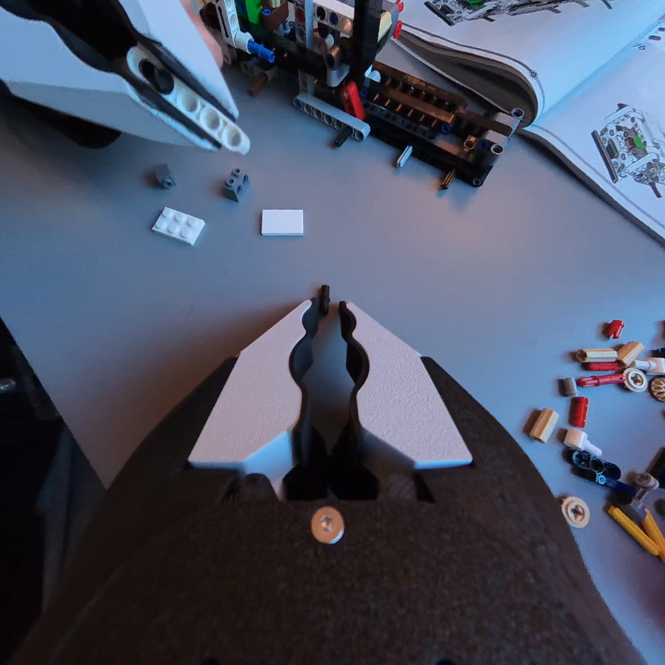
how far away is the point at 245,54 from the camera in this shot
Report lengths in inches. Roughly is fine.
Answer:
Looks like 7 inches.
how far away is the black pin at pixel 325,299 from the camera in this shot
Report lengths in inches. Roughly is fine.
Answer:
The depth is 6 inches.
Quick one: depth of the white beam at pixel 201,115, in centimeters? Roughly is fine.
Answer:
Roughly 9 centimeters.
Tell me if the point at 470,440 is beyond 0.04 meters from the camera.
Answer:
yes
